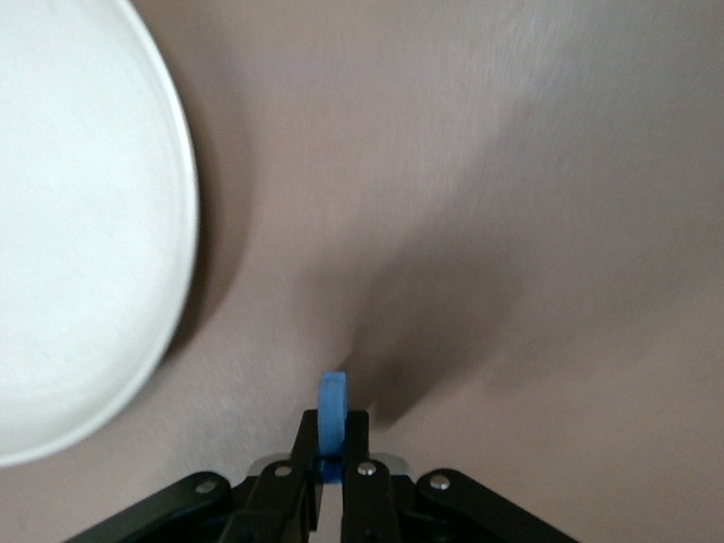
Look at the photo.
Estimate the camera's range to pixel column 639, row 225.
15.3cm.
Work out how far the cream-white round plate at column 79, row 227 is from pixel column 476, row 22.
I get 16.6cm.
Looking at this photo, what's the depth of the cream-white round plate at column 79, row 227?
Estimated at 16.9cm.
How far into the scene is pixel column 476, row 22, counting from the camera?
It's 15.0cm away.
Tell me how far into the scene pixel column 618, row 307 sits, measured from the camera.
Around 15.8cm.
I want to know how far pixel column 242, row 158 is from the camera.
16.4cm from the camera.
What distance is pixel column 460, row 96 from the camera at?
That's 15.3cm.
